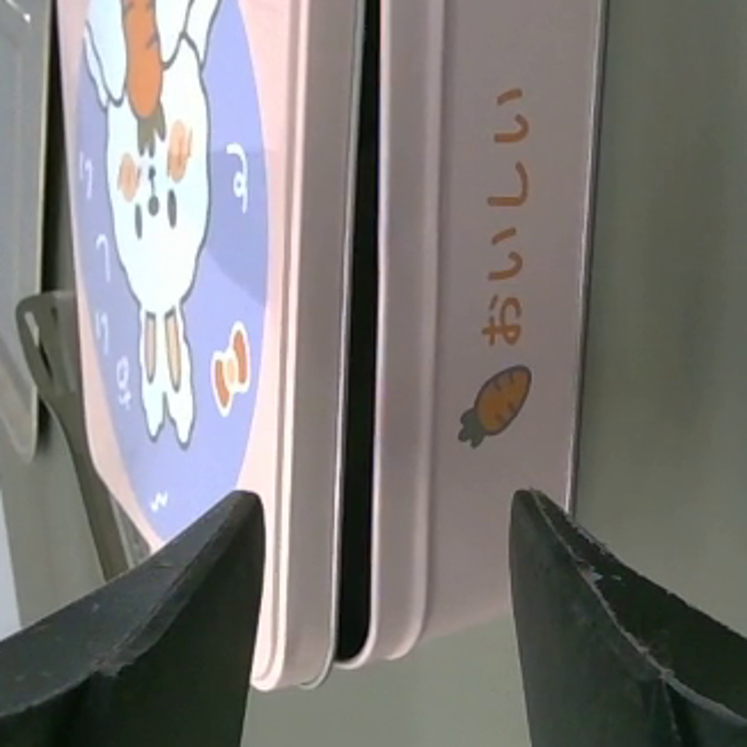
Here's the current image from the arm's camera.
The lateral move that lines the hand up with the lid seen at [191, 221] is 4.4cm left.
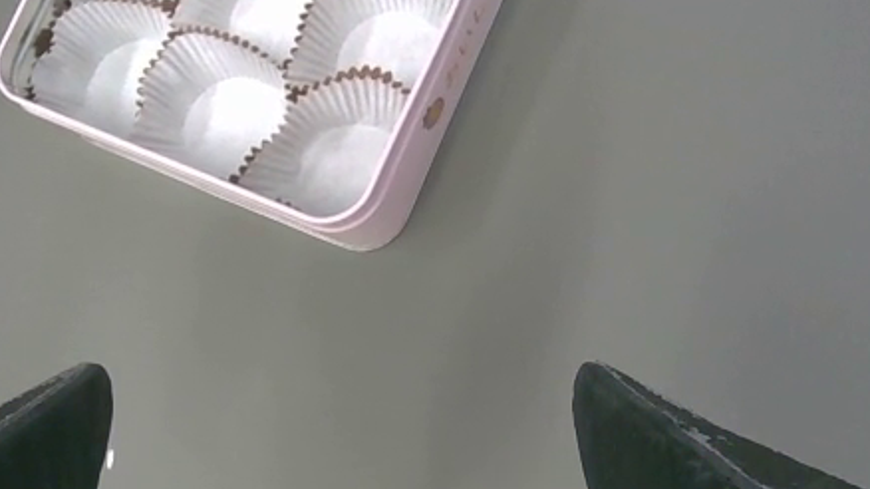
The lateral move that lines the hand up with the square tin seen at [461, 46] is 4.5cm right.
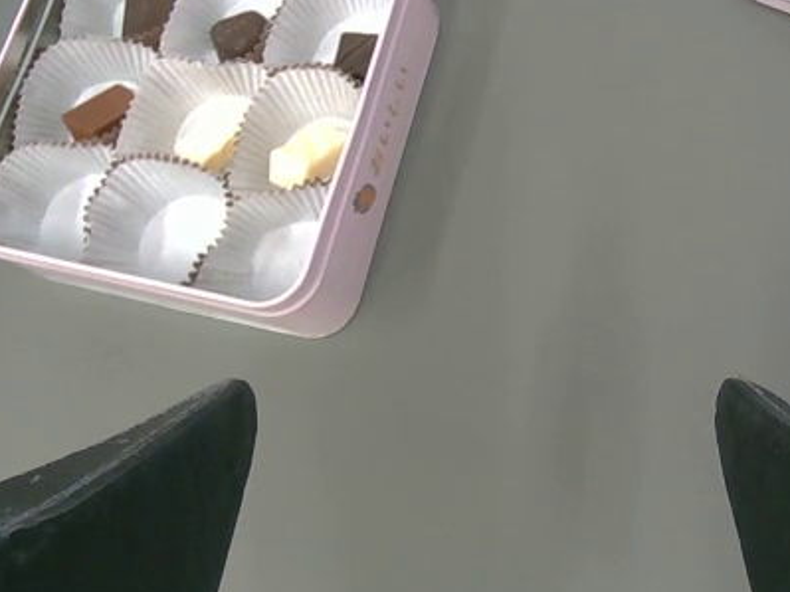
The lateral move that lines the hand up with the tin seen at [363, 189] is 5.5cm left.
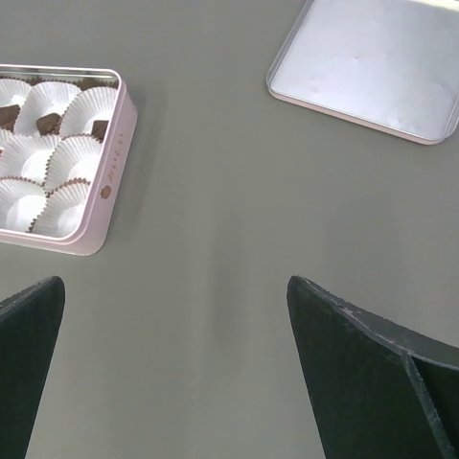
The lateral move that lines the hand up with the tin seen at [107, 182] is 7.0cm left.
